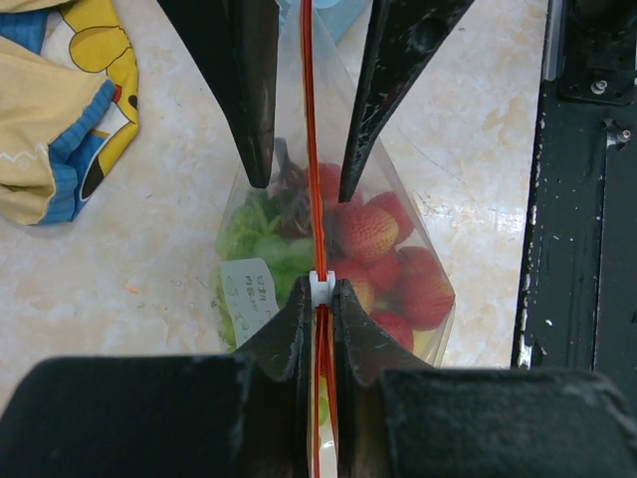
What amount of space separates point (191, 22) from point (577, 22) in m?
0.443

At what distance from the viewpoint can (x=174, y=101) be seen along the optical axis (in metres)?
0.399

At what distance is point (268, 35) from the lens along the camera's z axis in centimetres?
12.7

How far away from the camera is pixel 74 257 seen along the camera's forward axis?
36.9cm

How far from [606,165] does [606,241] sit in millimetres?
74

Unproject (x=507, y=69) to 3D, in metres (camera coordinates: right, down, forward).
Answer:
(0.187, -0.174, 0.393)

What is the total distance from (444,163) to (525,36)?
16.8 centimetres

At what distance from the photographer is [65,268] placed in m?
0.368

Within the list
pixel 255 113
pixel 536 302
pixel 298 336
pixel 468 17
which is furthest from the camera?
pixel 468 17

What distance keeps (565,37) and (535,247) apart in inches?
8.60

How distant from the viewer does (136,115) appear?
38.3 centimetres

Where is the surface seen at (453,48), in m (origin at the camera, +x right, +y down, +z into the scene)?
(0.135, -0.198, 0.400)

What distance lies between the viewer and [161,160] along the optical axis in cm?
38.6

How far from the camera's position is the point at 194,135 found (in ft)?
1.280

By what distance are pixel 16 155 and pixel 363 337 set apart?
40.0 cm

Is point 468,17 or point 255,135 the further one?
point 468,17

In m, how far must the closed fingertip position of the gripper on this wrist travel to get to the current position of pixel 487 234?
0.261

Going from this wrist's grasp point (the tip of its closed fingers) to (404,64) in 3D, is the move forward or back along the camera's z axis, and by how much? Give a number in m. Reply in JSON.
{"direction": "back", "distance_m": 0.051}

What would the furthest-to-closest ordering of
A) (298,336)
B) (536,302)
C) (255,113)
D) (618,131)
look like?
(618,131), (536,302), (255,113), (298,336)

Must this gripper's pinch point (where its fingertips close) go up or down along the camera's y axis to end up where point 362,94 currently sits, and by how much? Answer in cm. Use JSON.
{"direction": "up", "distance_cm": 6.0}

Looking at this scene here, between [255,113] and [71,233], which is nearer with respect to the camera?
[255,113]

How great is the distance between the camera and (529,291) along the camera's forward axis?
13.71 inches

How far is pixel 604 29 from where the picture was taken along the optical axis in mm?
376

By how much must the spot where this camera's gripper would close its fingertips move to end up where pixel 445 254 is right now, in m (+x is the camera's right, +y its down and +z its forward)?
(0.111, -0.005, 0.209)

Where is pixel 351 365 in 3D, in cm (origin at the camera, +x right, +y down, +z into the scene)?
(0.5, 2.3, 7.2)

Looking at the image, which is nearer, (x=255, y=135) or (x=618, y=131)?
(x=255, y=135)

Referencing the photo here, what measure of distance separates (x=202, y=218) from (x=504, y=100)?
0.321 m
